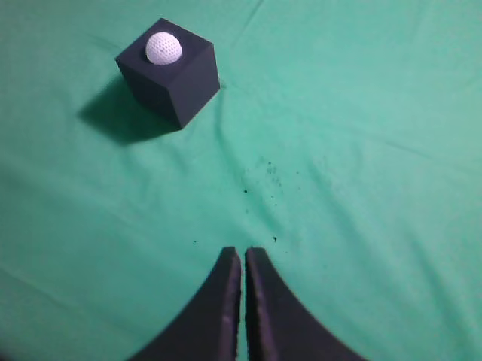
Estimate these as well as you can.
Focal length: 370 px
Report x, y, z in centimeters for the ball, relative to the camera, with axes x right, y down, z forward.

(-8.8, -13.2, 41.2)

